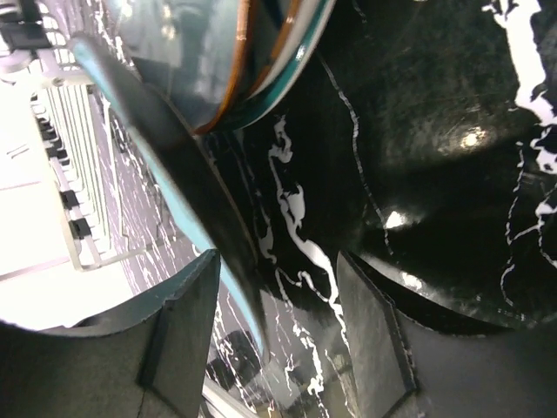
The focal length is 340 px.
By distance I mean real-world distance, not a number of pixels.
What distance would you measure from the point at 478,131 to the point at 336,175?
0.06 meters

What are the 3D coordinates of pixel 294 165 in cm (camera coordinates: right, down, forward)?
(0.6, -2.4, 17.0)

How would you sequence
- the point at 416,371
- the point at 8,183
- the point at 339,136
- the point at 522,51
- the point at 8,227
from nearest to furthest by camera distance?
1. the point at 416,371
2. the point at 522,51
3. the point at 339,136
4. the point at 8,227
5. the point at 8,183

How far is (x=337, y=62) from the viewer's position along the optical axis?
130mm

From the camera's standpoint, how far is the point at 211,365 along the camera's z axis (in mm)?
426

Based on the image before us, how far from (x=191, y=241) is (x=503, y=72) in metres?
0.29

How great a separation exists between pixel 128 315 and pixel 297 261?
126 mm

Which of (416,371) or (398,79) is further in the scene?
(398,79)

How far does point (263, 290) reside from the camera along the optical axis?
24.2 centimetres

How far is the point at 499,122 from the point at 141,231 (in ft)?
1.58

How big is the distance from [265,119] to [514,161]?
11.6 cm

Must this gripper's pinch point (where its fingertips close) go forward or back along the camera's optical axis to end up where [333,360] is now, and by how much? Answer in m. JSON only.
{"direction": "forward", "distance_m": 0.050}

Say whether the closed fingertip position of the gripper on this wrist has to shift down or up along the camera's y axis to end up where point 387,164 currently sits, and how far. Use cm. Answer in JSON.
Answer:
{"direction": "up", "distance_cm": 3.7}

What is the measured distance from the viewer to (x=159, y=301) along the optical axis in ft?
0.29

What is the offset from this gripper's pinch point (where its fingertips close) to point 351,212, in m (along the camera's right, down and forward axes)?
(0.032, -0.019, 0.001)

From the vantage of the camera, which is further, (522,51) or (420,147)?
(420,147)

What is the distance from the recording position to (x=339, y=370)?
0.647 ft

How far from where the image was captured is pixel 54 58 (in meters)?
0.26

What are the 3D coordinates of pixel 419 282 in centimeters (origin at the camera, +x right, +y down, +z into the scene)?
(5.3, 2.7, 13.2)

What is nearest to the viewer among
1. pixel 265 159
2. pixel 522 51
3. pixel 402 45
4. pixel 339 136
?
pixel 522 51

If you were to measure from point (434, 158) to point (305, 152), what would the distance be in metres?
0.06

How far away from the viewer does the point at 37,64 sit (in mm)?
257

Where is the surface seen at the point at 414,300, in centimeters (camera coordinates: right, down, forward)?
(3.4, 2.3, 8.8)

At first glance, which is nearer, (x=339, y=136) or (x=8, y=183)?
(x=339, y=136)

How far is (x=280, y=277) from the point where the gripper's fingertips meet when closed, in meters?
0.07

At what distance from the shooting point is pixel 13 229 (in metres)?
0.47

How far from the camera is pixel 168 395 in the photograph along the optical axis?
0.08m
